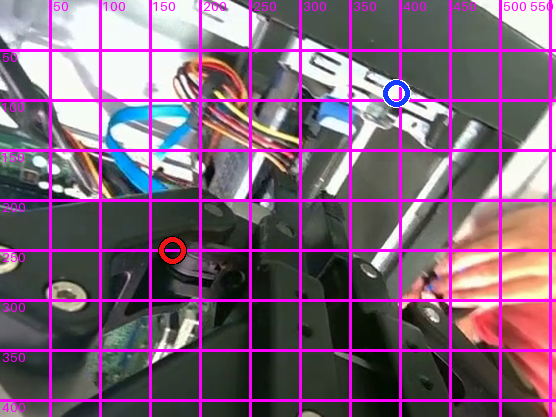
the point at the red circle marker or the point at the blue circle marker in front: the point at the red circle marker
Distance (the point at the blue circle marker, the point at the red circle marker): 12.5 centimetres
